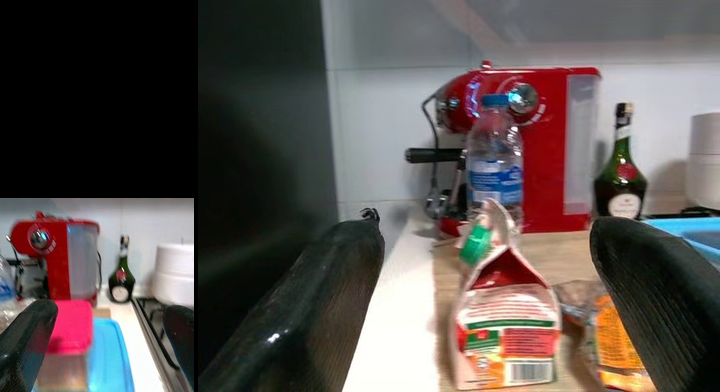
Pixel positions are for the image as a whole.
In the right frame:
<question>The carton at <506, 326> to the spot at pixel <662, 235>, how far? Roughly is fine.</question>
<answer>0.16 meters</answer>
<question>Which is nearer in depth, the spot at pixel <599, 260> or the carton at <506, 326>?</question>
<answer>the spot at pixel <599, 260></answer>
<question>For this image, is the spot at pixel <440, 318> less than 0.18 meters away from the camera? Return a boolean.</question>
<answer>false</answer>
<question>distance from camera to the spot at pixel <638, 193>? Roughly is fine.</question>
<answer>0.61 meters</answer>
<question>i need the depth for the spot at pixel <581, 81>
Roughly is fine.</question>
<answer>0.49 meters</answer>
